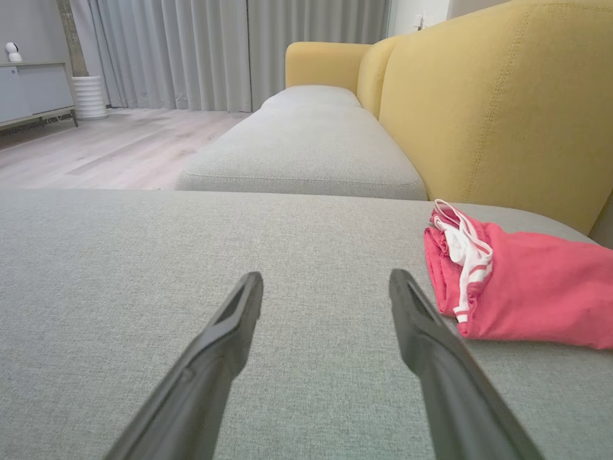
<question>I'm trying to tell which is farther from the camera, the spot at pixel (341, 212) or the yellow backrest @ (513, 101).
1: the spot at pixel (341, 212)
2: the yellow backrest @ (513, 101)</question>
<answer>2</answer>
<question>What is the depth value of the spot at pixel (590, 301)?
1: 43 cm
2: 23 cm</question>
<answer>2</answer>
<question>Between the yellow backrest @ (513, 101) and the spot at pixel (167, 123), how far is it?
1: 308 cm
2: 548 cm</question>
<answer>1</answer>
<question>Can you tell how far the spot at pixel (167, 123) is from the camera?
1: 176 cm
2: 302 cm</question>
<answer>2</answer>
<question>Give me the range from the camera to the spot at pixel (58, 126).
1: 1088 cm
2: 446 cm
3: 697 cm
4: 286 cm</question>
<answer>4</answer>
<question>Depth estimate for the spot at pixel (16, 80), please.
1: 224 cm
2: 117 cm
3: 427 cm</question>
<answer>1</answer>
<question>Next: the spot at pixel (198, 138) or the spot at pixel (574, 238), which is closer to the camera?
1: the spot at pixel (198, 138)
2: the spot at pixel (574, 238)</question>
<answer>2</answer>
